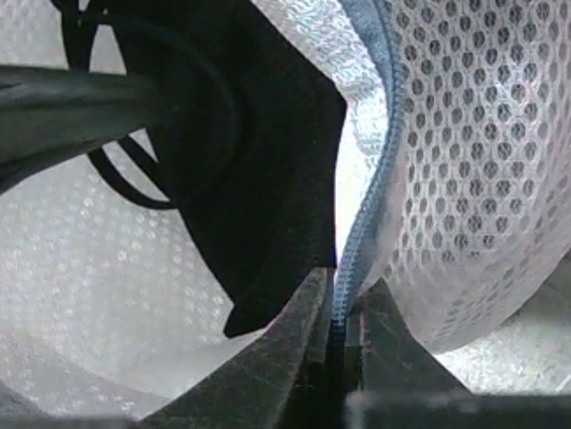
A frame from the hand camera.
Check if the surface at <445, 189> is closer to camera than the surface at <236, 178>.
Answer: Yep.
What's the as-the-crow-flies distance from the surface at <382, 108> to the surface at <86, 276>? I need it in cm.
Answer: Roughly 13.5 cm.
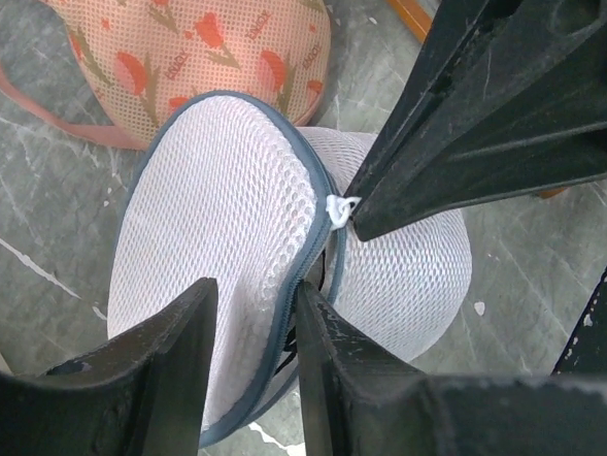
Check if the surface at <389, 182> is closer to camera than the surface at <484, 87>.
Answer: Nope.
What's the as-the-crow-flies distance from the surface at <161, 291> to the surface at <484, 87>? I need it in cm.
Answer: Roughly 14.5 cm.
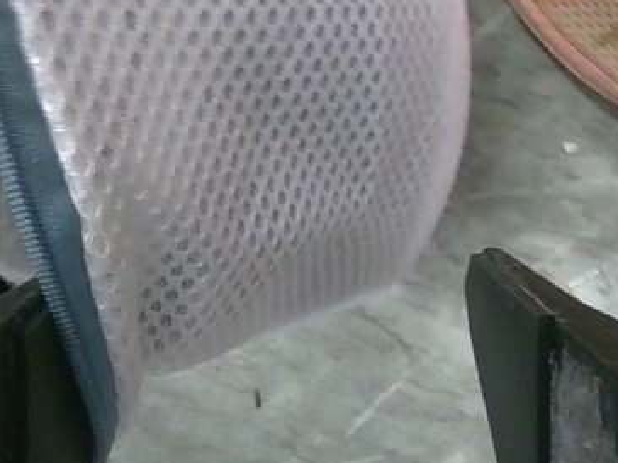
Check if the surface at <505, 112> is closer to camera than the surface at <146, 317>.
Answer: Nope.
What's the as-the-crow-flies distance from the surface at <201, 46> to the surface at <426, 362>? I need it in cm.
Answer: Roughly 18.6 cm.
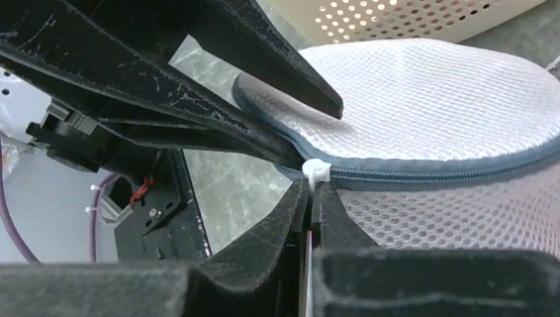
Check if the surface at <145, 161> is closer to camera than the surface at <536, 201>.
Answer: Nope.
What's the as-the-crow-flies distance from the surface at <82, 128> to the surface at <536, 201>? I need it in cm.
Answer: Roughly 43.4 cm.
